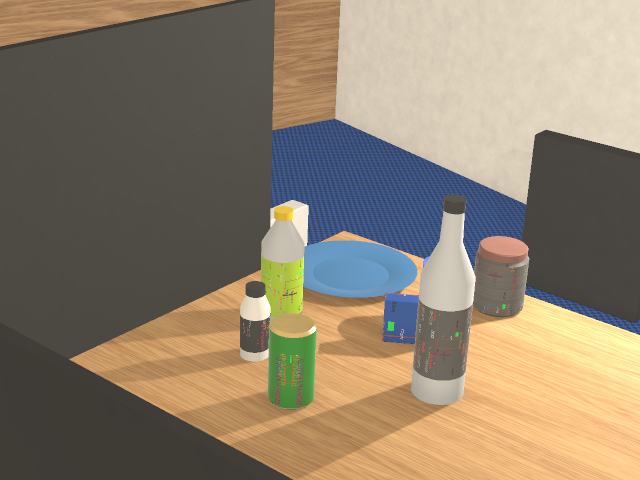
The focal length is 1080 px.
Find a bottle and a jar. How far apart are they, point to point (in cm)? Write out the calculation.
Bottle: at (254, 322), depth ~ 160.6 cm
Jar: at (500, 276), depth ~ 175.8 cm
Difference in the image plane ~ 39.5 cm
Depth difference = 175.8 - 160.6 = 15.2 cm
Distance = sqrt(difference in the image plane**2 + depth difference**2) = sqrt(39.5**2 + 15.2**2) = 42.3 cm
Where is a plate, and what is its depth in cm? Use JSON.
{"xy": [356, 269], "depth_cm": 193.2}
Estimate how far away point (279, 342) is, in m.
1.473
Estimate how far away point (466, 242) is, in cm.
435.6
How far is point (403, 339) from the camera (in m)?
1.698
